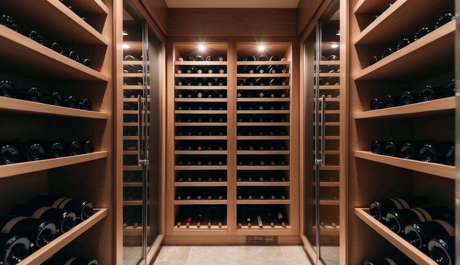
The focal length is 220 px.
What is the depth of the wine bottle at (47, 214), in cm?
107.3
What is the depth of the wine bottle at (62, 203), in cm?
122.8
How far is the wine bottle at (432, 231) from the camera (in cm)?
96.3
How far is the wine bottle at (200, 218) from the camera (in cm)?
274.5
